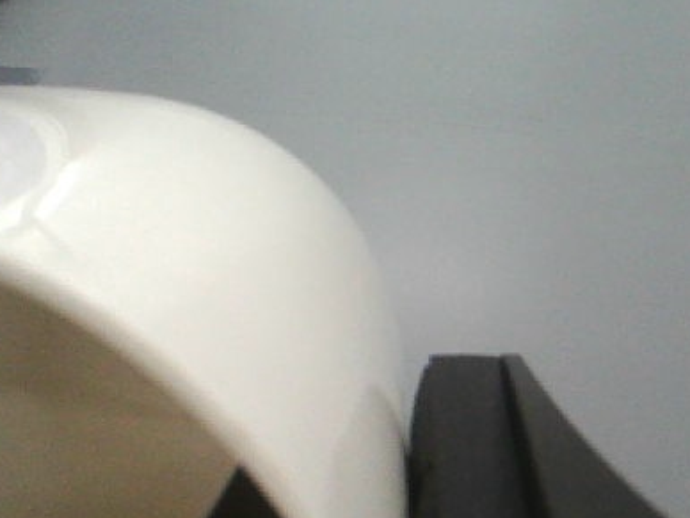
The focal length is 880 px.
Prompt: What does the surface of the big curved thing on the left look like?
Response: It is smooth and glossy, with a pale reflection near the left edge of the photo.

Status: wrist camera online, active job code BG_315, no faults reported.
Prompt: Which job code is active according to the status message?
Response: The active job code is BG_315.

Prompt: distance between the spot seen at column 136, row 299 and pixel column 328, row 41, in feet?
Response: approx 6.2ft

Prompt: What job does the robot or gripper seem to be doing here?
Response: It's too close and blurry to be sure, but it seems to be reaching for or handling a glossy white curved object.

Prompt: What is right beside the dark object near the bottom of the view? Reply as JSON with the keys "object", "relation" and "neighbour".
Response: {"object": "dark object", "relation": "next to", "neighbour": "glossy white curved object"}

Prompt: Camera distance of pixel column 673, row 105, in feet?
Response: 5.3ft.

